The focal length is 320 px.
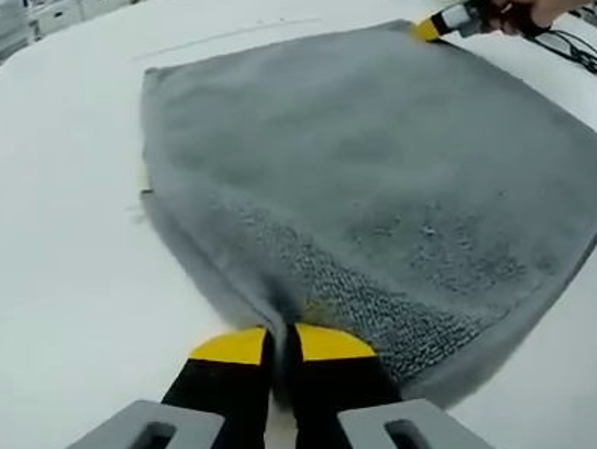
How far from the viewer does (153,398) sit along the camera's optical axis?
10.9 cm

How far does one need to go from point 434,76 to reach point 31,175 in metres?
0.37

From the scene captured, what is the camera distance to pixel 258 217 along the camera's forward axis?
151 mm

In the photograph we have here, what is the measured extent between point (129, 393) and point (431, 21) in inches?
17.07

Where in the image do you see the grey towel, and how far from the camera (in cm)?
[382,176], 17.2 cm

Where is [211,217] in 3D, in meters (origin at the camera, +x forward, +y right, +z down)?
(0.153, -0.042, -0.003)

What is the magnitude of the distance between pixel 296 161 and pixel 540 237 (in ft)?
0.49

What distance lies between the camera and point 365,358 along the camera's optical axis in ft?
0.29

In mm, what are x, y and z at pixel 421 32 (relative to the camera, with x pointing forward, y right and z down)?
(320, 154, -229)

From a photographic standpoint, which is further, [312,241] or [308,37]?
[308,37]

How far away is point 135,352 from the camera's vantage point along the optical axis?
122 mm

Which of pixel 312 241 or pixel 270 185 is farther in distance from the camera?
pixel 270 185

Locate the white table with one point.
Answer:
[2, 267]

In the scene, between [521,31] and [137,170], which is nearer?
[137,170]

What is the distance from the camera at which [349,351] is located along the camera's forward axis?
0.310 ft

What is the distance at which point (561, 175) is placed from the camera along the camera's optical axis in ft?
0.56

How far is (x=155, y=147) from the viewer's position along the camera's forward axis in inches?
8.07

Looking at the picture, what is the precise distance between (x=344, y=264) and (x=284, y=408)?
0.07m

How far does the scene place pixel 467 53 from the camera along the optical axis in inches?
12.01
